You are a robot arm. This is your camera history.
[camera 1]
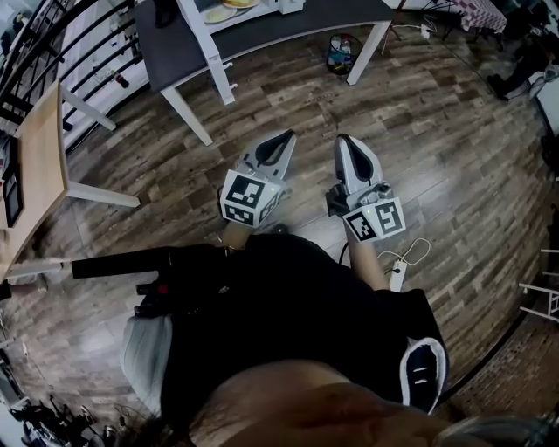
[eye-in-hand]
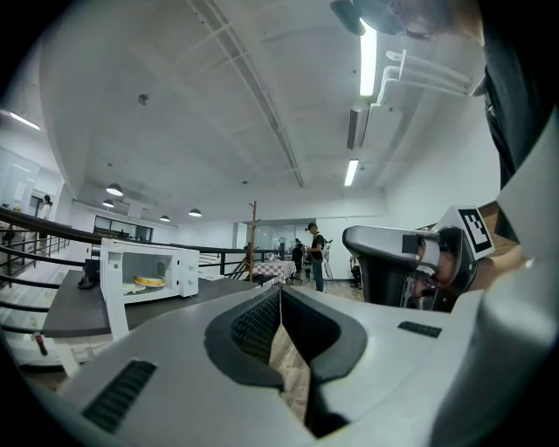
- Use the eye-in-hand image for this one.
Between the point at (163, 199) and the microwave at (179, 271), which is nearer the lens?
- The microwave at (179, 271)
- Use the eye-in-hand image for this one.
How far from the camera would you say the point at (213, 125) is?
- Approximately 7.8 ft
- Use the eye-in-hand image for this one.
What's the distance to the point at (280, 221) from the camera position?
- Approximately 17.7 ft
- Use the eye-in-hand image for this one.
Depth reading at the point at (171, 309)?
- Approximately 1.4 ft
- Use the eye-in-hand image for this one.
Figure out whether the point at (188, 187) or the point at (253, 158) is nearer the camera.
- The point at (253, 158)
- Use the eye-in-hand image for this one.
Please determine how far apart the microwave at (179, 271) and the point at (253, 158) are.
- Approximately 12.3 ft
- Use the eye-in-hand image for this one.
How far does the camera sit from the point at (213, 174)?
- Approximately 13.9 ft
